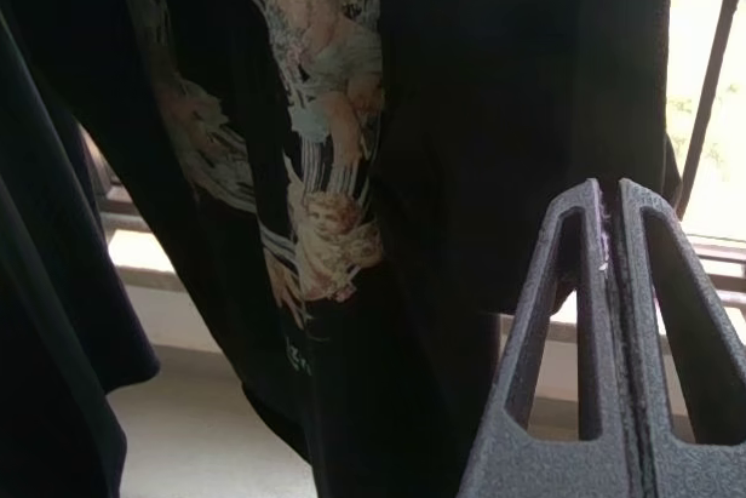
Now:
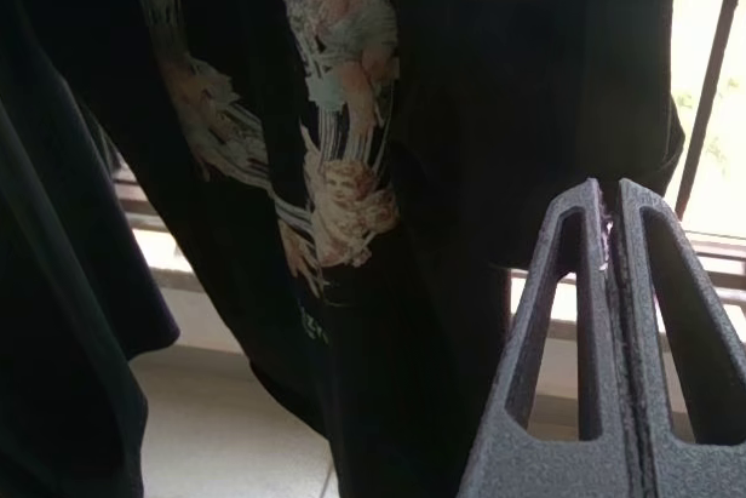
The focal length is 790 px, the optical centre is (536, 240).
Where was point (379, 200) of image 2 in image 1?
[364, 234]
